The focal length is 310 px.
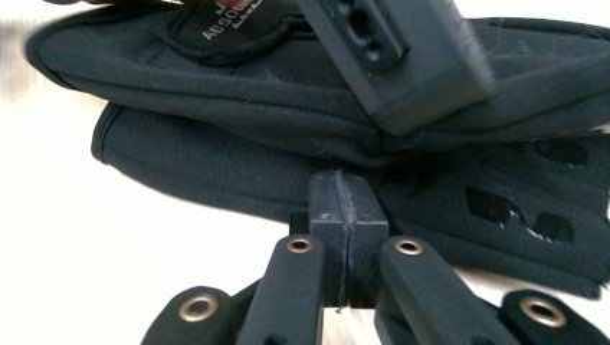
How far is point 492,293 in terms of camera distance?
0.096m

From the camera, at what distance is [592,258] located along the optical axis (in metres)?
0.091

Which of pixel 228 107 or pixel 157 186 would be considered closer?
pixel 228 107

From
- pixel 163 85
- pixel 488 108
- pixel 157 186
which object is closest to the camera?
pixel 488 108

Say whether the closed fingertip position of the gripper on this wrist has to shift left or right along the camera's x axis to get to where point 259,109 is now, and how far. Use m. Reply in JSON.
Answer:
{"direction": "left", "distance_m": 0.022}

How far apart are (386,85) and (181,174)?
9.4cm

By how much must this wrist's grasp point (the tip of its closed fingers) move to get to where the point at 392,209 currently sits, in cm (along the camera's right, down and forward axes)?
(2.2, 0.7, -0.1)

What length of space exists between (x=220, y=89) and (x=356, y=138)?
0.144 ft

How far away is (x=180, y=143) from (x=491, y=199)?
0.120 metres

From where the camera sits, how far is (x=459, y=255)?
0.328 ft

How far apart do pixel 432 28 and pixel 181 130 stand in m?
0.104

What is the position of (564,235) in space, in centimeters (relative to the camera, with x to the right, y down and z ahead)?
(8.0, 1.9, 9.5)

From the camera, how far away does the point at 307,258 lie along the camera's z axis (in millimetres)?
65

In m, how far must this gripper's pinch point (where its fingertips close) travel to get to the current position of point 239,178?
0.034

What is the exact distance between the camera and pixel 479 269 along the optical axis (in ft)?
0.332

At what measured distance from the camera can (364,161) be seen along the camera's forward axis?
0.100 m

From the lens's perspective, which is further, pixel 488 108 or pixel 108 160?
pixel 108 160

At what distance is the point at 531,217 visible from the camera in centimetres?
10.1

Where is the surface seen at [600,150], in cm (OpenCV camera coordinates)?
(10.3, -0.8, 10.8)

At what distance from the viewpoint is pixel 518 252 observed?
3.75 inches

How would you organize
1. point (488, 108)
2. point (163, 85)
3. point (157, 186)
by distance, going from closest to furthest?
point (488, 108) → point (163, 85) → point (157, 186)

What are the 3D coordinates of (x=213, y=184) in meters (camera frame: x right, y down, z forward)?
(-0.035, 0.005, 0.121)

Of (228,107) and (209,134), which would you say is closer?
(228,107)

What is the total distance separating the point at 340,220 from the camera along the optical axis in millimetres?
76

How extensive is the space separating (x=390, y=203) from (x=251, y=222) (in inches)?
2.02

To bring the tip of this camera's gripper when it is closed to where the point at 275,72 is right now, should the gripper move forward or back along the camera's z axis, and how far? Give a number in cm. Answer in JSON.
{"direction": "forward", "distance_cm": 2.7}

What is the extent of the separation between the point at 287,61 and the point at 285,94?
59 mm
